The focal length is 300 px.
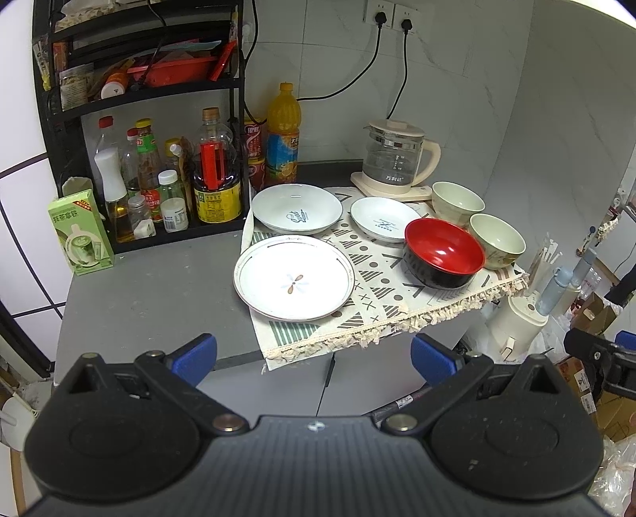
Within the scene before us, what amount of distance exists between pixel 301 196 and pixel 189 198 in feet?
0.84

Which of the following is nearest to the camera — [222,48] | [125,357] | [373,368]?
[125,357]

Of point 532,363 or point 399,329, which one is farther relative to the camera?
point 399,329

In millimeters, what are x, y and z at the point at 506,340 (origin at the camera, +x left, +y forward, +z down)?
(-699, 887, 275)

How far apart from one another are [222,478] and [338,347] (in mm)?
411

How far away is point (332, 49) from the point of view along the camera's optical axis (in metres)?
0.59

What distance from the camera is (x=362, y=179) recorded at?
76.7 centimetres

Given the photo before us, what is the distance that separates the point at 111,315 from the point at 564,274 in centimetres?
119.0

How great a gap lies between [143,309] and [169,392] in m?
0.43

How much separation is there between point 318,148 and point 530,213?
0.93 metres

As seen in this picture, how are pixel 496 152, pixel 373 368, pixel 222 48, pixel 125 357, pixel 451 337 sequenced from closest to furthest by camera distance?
pixel 125 357 < pixel 222 48 < pixel 373 368 < pixel 451 337 < pixel 496 152

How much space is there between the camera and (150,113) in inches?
20.58

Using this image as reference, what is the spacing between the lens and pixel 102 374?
70mm

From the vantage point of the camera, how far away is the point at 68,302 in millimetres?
406

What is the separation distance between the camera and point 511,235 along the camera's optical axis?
0.59m

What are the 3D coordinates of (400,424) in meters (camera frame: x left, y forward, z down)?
(-0.020, 0.058, 0.036)

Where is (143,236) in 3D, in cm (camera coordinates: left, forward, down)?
(34.4, 52.3, -5.8)

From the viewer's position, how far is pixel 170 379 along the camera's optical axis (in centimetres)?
7.6

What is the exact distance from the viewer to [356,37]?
1.894 ft

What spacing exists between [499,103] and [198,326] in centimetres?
125.1

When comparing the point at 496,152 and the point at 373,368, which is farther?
the point at 496,152

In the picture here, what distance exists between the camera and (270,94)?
0.62m
